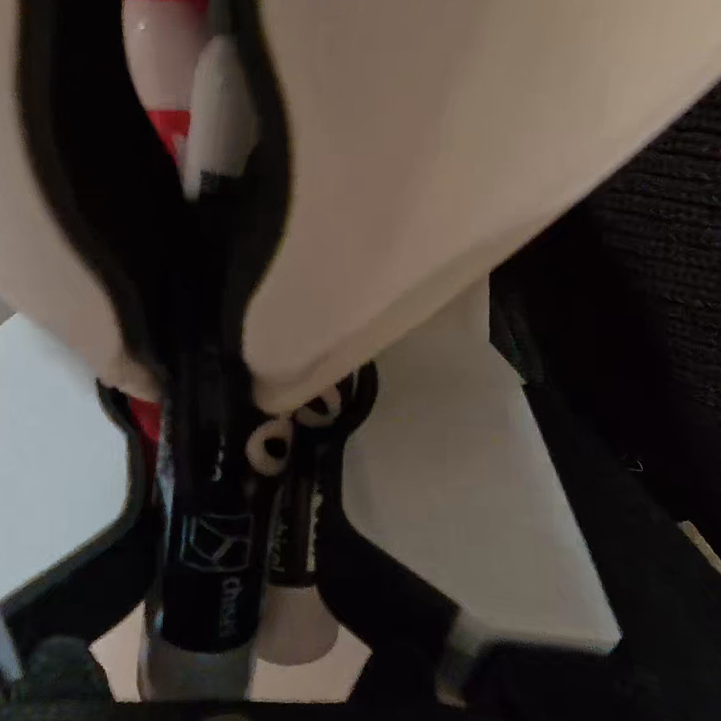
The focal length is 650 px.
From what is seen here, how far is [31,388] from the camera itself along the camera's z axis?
0.085 meters

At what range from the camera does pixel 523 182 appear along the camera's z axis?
39mm

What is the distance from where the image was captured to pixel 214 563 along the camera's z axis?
0.277ft

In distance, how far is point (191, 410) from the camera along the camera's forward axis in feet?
0.239

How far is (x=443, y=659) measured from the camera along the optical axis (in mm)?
71

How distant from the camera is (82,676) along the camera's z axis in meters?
0.057
